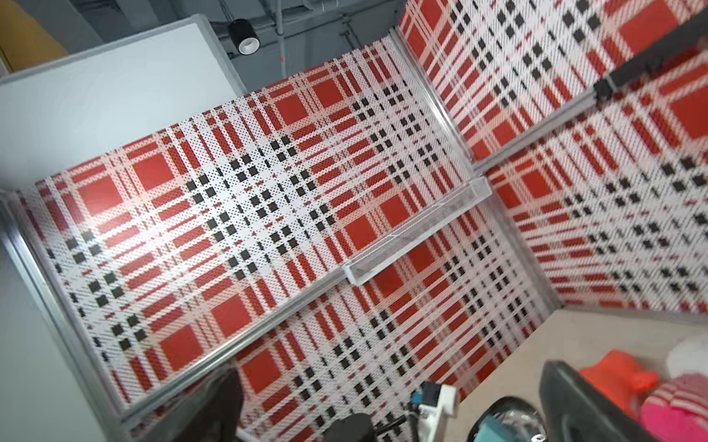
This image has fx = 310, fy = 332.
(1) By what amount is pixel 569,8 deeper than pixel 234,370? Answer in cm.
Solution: 40.3
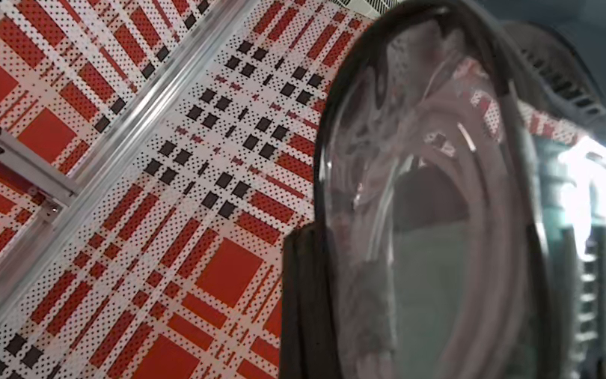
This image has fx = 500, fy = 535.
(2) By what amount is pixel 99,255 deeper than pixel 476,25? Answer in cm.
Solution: 68.9
